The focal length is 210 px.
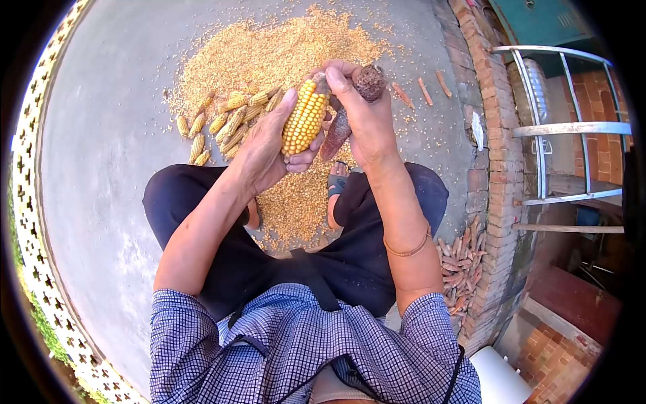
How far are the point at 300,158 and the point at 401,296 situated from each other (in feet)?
0.88

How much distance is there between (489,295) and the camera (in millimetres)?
831

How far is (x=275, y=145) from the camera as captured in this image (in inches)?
8.50

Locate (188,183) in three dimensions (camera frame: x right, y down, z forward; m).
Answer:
(-0.208, -0.026, 0.270)

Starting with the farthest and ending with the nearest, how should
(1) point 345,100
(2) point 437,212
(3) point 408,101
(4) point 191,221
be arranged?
1. (3) point 408,101
2. (2) point 437,212
3. (4) point 191,221
4. (1) point 345,100

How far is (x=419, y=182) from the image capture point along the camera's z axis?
298mm

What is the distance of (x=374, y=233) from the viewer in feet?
1.18

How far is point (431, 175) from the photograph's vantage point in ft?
1.01

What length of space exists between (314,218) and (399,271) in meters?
0.51

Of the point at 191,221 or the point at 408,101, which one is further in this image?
the point at 408,101

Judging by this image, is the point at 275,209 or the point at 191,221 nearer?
the point at 191,221

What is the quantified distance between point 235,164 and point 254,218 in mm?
491

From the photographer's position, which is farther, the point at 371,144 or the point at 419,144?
the point at 419,144

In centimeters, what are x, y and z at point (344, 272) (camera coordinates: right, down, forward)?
(4.0, 13.7, 37.6)

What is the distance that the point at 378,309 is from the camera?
37.1cm

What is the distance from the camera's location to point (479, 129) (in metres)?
0.79

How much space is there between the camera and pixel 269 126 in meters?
0.20

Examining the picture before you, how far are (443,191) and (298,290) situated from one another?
0.31m

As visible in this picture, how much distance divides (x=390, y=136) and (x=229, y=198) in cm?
19.8

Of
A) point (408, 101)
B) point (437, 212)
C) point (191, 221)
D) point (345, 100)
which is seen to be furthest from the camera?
point (408, 101)

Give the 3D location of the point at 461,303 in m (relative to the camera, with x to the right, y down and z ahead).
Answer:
(0.786, 0.593, 0.882)

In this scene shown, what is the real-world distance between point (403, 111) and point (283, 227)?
2.170 ft

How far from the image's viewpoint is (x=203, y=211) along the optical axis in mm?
226
